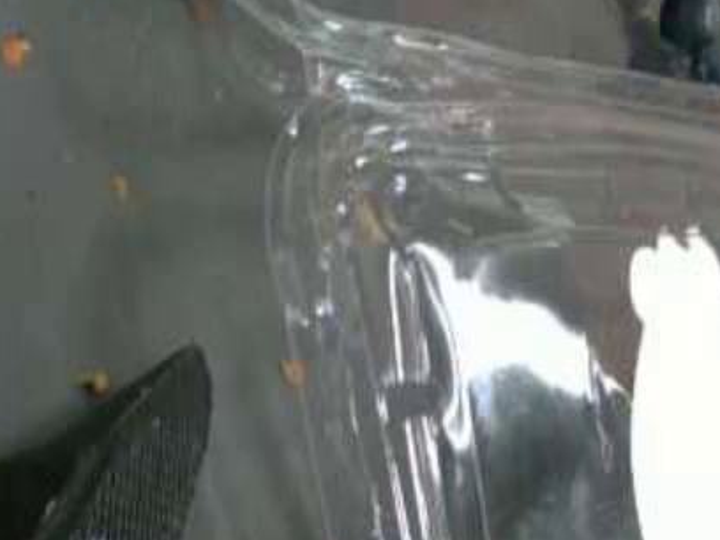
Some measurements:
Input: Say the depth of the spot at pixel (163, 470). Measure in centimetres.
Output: 10.9 cm
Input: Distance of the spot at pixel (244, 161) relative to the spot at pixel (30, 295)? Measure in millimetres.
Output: 44 mm
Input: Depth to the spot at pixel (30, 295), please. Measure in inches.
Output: 5.2 in
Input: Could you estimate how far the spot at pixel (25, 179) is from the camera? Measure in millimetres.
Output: 139 mm
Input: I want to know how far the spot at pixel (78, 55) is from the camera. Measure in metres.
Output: 0.153 m
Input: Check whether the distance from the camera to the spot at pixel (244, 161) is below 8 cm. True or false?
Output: False
